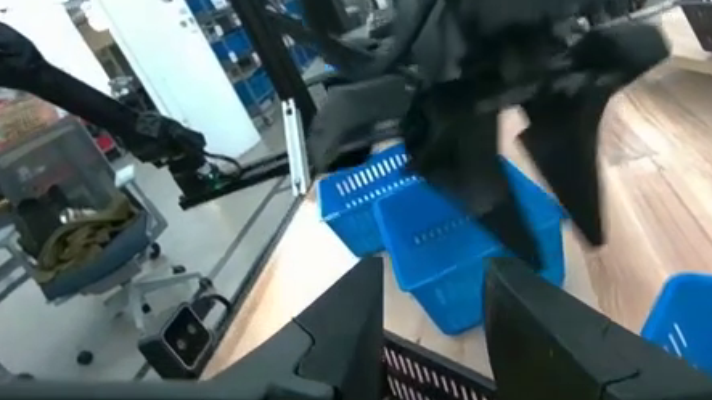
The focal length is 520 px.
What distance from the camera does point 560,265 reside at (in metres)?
0.376

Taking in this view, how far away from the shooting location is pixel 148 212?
2506 mm

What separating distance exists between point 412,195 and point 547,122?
0.796 feet

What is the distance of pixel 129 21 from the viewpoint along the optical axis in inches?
160.93

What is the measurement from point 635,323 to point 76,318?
3046 mm

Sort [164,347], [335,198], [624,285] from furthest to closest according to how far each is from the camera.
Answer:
[335,198] > [164,347] > [624,285]

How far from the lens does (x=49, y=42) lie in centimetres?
382.6

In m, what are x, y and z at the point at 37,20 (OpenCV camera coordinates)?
(-2.260, -1.284, 3.784)

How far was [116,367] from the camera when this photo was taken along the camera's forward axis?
231.1 cm

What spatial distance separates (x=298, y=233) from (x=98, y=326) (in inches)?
93.80

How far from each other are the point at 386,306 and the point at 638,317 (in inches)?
8.28

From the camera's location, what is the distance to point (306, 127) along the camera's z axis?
2.944 feet

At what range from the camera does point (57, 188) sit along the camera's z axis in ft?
8.579

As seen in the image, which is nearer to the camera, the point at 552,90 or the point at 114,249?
the point at 552,90

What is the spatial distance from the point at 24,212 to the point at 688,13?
8.713 feet

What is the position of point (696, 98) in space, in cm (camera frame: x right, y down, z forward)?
(36.3, -10.8, 52.8)

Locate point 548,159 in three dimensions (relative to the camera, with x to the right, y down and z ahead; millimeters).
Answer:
(102, -21, 268)

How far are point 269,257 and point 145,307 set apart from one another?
220.4 centimetres

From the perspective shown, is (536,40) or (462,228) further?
(462,228)

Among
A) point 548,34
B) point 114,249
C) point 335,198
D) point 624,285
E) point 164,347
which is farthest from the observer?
point 114,249

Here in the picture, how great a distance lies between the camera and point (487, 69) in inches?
9.31

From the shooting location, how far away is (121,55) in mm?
4190
